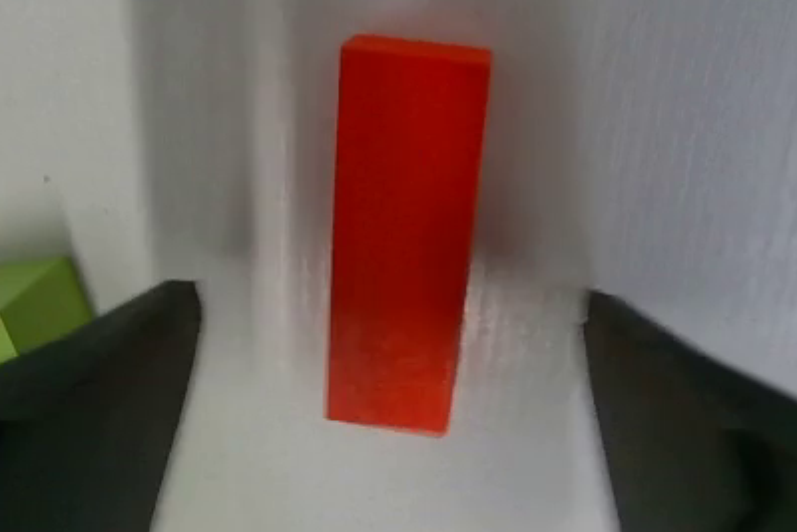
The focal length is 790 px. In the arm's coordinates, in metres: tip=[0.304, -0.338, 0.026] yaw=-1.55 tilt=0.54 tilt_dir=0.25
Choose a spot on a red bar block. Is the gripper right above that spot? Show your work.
Red bar block: at (411, 94)
Spot straight below the gripper: (386, 307)
Offset right in the picture ≈ 0.006 m
Offset up in the picture ≈ 0.043 m
Picture right, in the arm's axes = (cos(yaw), sin(yaw)) = (cos(-1.55), sin(-1.55)) = (0.021, -1.000)
Picture up, in the arm's axes = (-sin(yaw), cos(yaw)) = (1.000, 0.021)
Move = offset right × picture right + offset up × picture up = 0.006 × (0.021, -1.000) + 0.043 × (1.000, 0.021) = (0.043, -0.005) m
Goal = tip + move = (0.304, -0.338) + (0.043, -0.005) = (0.347, -0.343) m
Length of the move = √(0.043² + (-0.005)²) = 0.043 m
Lined up (within 0.02 m)? 0.043 ≥ 0.02, so no
